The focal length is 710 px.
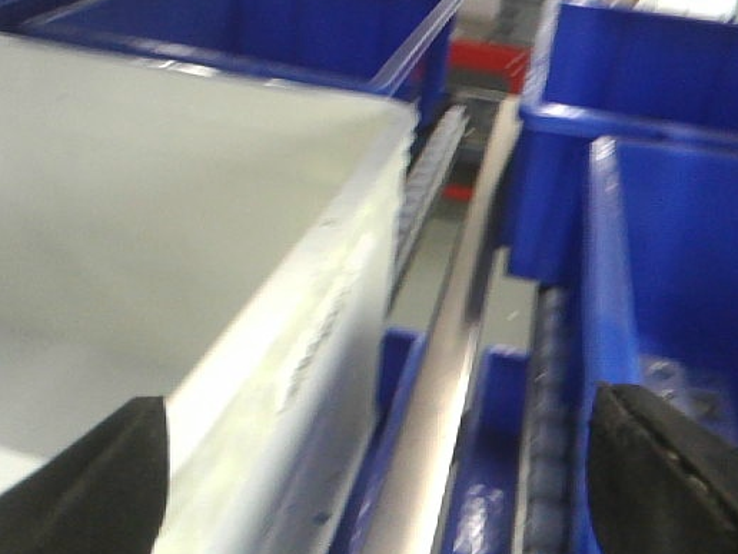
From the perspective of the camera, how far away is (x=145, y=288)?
508mm

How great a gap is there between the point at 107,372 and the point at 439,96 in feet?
2.242

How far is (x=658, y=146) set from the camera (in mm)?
537

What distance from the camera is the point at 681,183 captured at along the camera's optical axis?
54.4 centimetres

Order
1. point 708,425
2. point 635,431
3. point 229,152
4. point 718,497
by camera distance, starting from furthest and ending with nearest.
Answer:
point 708,425 > point 229,152 > point 635,431 > point 718,497

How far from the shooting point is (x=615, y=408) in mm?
119

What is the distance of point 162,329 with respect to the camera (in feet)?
1.712

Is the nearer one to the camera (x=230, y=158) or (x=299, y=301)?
(x=299, y=301)

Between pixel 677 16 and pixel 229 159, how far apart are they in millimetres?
715

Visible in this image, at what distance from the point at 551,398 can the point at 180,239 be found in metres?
0.300

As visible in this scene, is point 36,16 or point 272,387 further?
point 36,16

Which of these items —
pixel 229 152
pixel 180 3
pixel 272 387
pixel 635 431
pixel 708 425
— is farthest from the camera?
pixel 180 3

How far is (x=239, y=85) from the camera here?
16.35 inches

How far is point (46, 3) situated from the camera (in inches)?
32.48

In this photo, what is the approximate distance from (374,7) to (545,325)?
0.585 metres

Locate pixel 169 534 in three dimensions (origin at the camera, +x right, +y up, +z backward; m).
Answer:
(-0.055, -0.071, -0.202)

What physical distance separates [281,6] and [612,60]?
475 millimetres

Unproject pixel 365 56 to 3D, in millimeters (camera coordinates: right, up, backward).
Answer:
(-5, 324, -1030)

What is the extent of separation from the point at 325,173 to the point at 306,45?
68.1cm

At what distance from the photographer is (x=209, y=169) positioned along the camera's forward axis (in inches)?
17.58

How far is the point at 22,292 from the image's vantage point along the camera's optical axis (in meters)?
0.541

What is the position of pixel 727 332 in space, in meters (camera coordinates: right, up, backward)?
(0.298, -0.046, -0.588)

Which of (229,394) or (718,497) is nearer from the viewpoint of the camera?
(718,497)
